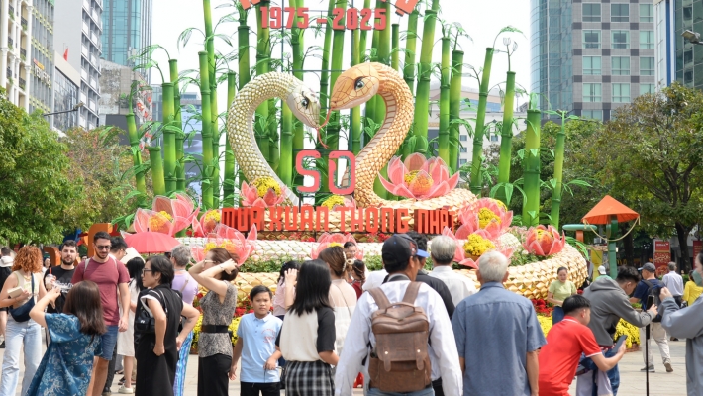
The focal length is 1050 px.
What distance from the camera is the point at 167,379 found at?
6736 millimetres

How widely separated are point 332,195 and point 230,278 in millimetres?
12904

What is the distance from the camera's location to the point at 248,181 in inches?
803

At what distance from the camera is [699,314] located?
5.98 m

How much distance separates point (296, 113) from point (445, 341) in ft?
50.6

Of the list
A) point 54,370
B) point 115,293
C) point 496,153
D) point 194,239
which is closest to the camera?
point 54,370

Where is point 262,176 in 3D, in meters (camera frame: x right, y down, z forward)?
(-1.70, -0.41, 20.11)

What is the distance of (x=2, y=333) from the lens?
15.8m

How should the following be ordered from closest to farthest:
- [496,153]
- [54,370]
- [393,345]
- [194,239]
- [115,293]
[393,345]
[54,370]
[115,293]
[194,239]
[496,153]

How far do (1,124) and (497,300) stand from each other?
22.9 metres

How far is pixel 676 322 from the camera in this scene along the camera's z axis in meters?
6.01

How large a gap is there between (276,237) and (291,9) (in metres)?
5.53

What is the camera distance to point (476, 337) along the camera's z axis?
5635 millimetres

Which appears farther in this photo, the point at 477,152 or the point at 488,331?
the point at 477,152

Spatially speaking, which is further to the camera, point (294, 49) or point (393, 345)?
point (294, 49)

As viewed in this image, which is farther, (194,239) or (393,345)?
(194,239)

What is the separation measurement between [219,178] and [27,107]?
42.5m

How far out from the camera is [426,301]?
5219 mm

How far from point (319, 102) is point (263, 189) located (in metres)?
2.88

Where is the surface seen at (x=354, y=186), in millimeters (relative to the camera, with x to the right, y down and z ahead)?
(62, -219, 20199)

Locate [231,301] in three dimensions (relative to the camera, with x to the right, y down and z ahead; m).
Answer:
(-0.87, 0.74, 7.54)

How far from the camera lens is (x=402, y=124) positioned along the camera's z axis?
2065cm

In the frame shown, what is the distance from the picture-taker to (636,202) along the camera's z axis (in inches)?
1401
